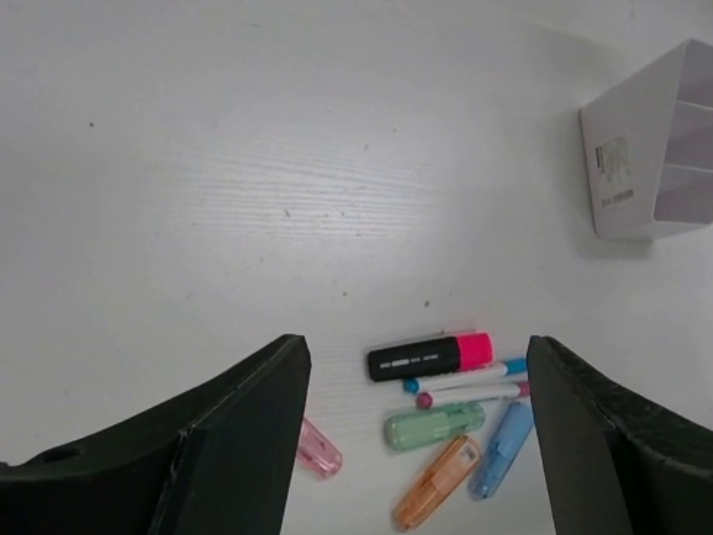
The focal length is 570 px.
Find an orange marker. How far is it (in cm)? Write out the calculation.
Position in the image: (458, 459)
Edges: (396, 523), (476, 443)
Span in pixels = √((476 - 396)² + (523 - 443)²) = 113 px
Actual span ≈ 8.6 cm
Depth = focal length · actual span / span in pixels = 570 · 8.6 / 113 = 43.4 cm
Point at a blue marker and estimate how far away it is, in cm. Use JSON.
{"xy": [513, 430], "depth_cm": 47.4}
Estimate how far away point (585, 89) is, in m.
0.600
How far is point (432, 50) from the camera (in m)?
0.509
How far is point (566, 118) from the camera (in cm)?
58.0
